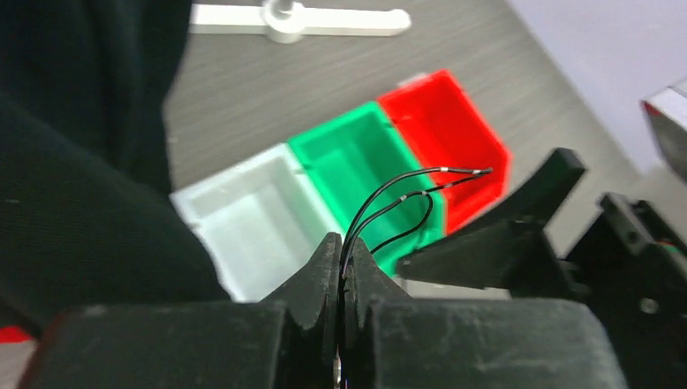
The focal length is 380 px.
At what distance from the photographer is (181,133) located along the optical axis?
1.462 feet

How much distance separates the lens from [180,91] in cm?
46.2

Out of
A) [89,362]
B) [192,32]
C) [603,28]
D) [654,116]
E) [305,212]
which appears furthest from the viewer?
[603,28]

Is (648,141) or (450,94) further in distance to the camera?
(648,141)

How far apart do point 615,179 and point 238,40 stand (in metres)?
0.63

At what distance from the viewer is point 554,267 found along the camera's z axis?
20.4 centimetres

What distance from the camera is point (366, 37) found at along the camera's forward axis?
0.57m

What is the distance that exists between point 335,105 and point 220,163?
0.568 feet

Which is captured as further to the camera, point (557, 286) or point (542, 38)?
point (542, 38)

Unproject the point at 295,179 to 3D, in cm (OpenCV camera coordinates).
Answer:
(-4.9, -1.5, 38.8)

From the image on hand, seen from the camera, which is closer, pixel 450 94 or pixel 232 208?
pixel 232 208

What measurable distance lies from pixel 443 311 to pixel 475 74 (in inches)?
25.28

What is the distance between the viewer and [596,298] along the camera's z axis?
17.1 centimetres

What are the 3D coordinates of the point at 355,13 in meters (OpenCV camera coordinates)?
(0.018, -0.262, 0.554)

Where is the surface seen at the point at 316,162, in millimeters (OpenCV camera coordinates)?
(-33, -40, 478)

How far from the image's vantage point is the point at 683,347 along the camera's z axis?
0.12 meters

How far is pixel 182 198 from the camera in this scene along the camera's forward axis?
34.5cm

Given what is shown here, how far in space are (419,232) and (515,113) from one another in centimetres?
29.4

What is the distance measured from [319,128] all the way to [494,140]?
0.22m

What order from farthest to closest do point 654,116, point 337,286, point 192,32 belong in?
point 192,32 > point 654,116 > point 337,286

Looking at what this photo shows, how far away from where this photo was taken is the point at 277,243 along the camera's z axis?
1.422 feet

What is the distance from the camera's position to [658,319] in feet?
0.46

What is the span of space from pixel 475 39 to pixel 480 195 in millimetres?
311
